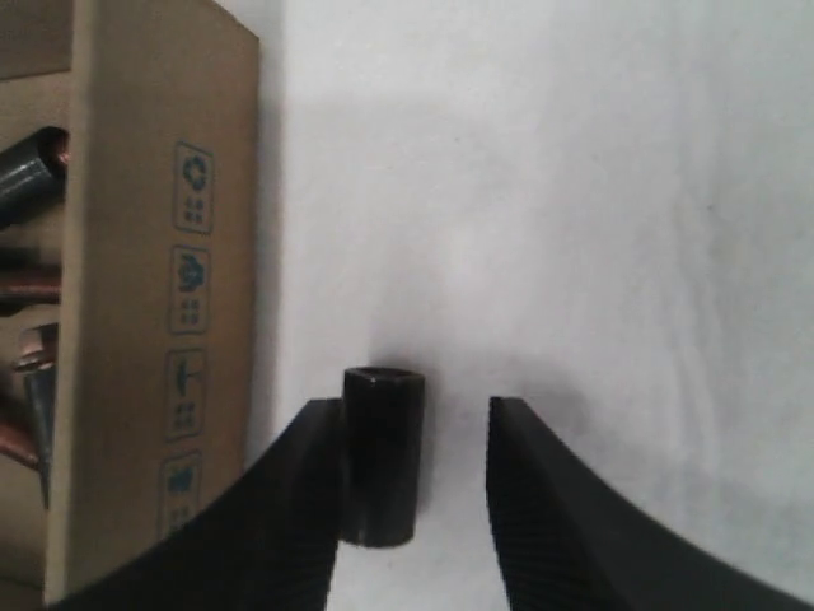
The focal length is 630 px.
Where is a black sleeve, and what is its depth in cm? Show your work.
Pixel: (382, 458)
Edge pixels: (348, 457), (419, 457)
Apparent span = 419 - 348 = 71 px
True span ≈ 1.5 cm
Depth = focal length × true span / apparent span = 630 × 1.5 / 71 = 13.3 cm
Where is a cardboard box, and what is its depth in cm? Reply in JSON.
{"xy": [127, 318], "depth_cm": 11.5}
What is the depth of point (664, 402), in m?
0.12
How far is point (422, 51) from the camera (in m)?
0.14
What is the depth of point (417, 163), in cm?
14.4
